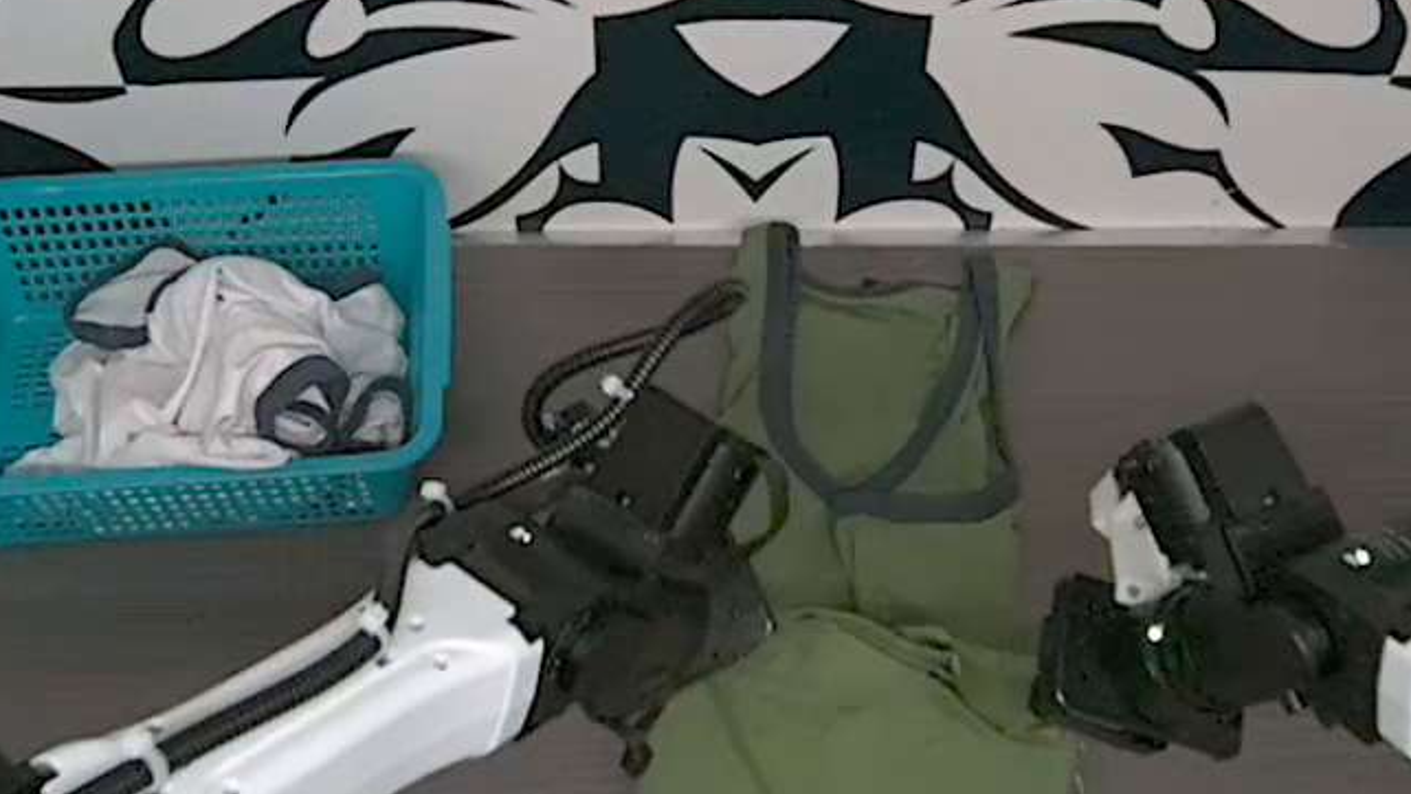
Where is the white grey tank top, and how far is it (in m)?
(170, 359), 1.033 m
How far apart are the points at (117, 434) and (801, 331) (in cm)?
46.4
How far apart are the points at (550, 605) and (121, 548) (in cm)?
54.4
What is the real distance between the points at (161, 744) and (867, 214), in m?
0.860
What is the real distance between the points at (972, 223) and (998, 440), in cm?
24.0
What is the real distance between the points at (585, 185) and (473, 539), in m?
0.646
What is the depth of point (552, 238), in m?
1.276
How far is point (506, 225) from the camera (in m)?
1.278
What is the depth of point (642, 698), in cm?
79.3
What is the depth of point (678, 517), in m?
0.690
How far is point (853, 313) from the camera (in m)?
1.197
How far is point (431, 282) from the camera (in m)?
1.073
